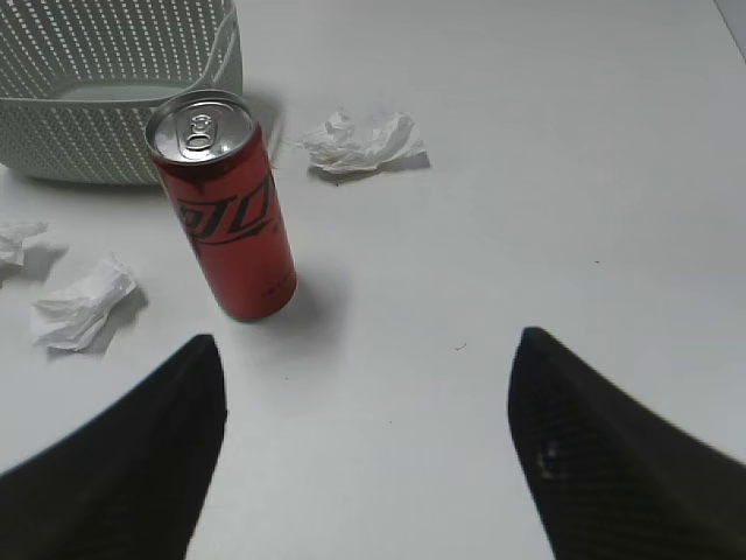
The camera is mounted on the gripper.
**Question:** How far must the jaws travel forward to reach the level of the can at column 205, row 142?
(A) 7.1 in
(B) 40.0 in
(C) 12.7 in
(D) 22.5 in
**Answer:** (A) 7.1 in

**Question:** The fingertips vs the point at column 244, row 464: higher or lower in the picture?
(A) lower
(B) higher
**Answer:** (B) higher

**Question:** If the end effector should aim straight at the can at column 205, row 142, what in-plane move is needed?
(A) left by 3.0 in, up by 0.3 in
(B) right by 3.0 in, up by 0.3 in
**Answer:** (A) left by 3.0 in, up by 0.3 in

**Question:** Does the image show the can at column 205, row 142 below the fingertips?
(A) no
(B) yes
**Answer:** (A) no

